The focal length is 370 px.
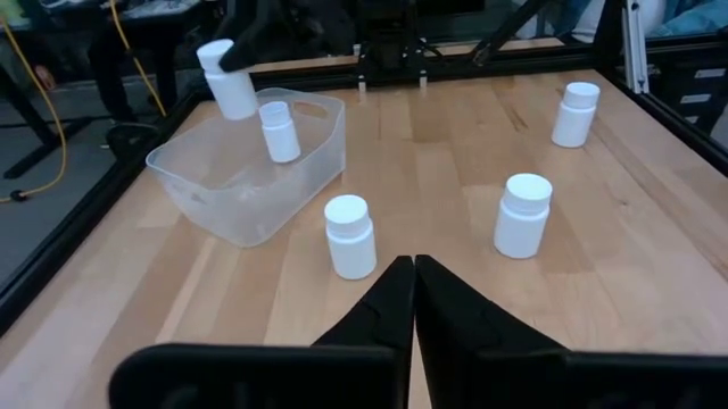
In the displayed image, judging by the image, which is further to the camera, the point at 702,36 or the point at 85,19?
the point at 85,19

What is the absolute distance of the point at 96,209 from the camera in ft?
1.420

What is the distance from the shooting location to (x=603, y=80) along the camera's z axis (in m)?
0.598

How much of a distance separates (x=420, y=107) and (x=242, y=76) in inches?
11.80

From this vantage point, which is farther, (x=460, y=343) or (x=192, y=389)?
(x=460, y=343)

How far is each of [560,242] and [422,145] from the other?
0.721ft

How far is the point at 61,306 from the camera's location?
342 millimetres

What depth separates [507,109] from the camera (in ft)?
1.808

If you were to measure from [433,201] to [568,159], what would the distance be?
7.14 inches

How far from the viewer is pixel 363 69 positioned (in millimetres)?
653

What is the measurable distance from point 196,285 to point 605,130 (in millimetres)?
527

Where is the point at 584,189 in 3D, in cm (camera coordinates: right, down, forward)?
(23.6, -2.1, 39.9)

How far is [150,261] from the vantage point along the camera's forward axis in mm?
377

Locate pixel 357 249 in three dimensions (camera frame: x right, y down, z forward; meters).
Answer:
(-0.008, 0.035, 0.312)

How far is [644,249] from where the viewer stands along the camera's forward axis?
1.080 ft

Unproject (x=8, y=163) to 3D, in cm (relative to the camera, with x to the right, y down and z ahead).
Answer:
(-240.4, -30.3, 244.1)

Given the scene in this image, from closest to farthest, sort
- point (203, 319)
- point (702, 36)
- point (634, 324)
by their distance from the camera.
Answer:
point (634, 324) < point (203, 319) < point (702, 36)

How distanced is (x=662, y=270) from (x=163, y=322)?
432mm

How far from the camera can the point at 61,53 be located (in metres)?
3.057

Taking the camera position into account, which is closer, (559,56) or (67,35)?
(559,56)

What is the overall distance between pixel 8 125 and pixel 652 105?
3.993 m

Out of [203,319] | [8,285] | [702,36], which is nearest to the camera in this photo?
[203,319]

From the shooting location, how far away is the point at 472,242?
0.355m
